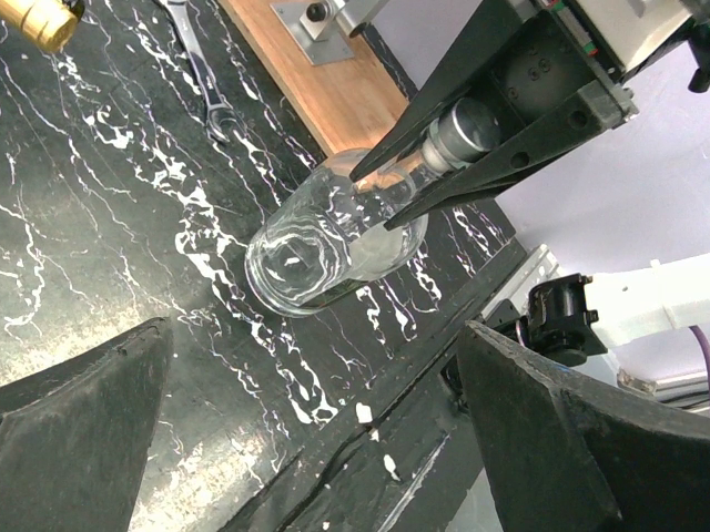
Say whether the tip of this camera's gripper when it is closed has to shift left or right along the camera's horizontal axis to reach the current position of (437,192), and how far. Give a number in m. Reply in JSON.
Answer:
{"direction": "right", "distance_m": 0.057}

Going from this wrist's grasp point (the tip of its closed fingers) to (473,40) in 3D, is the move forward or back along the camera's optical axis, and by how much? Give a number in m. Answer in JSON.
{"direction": "forward", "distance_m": 0.082}

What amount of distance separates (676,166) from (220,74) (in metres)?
0.615

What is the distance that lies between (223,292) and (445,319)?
29.4cm

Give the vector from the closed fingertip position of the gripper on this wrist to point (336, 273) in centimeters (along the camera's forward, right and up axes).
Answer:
(17.4, 0.0, 1.4)

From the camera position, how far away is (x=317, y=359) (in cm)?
45.6

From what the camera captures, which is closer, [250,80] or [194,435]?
[194,435]

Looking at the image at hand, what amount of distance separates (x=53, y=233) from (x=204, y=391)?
169 mm

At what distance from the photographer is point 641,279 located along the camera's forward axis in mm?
478

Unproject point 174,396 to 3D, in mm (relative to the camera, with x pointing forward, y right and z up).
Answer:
(358, -139, -100)

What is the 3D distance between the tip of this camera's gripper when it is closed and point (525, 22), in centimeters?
16.8

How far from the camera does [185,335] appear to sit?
0.382 m

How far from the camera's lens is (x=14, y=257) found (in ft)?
1.065

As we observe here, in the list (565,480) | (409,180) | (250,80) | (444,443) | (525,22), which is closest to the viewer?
(565,480)

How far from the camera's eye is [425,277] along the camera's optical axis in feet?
1.999

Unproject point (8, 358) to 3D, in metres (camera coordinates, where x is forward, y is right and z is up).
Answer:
(0.298, -0.230, -0.061)

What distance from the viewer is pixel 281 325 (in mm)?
446

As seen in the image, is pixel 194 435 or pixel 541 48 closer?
pixel 541 48

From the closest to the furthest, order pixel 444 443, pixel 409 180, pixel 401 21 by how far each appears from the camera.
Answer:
pixel 409 180 < pixel 444 443 < pixel 401 21

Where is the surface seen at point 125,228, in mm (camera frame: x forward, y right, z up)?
(387, -192, 31)

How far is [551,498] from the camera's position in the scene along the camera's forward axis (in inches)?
3.60

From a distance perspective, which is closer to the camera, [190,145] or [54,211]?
[54,211]

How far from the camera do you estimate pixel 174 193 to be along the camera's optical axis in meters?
0.430

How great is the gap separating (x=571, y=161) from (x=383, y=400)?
49.2 cm

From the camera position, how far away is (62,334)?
0.325 meters

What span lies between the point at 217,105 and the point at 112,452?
467 millimetres

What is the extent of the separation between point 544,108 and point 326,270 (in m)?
0.163
